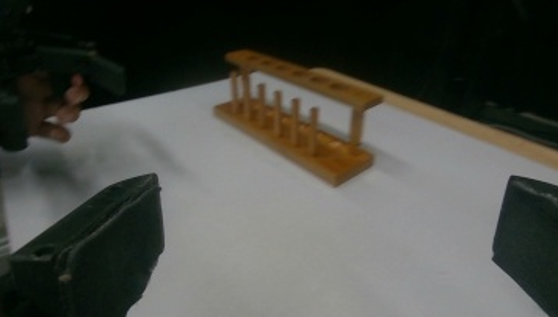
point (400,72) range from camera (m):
1.55
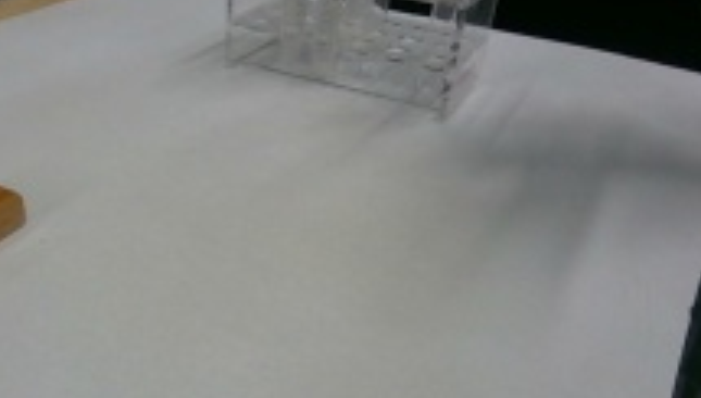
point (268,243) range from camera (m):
0.30
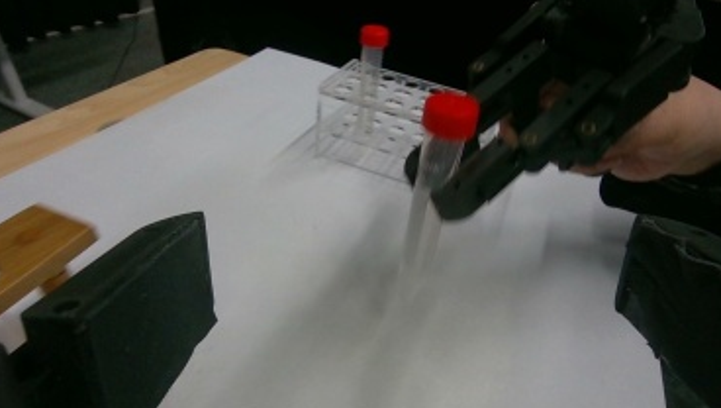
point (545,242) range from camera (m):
0.35
